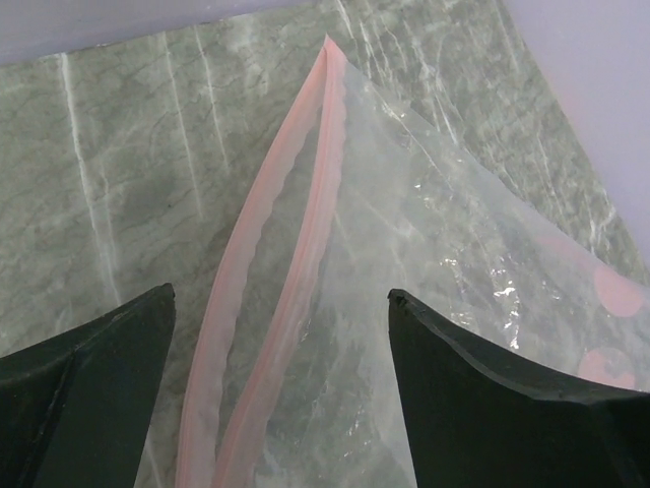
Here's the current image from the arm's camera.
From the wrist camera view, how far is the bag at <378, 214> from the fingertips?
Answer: about 10.7 cm
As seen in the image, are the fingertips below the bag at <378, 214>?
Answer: yes
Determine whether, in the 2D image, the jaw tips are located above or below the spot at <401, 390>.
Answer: above
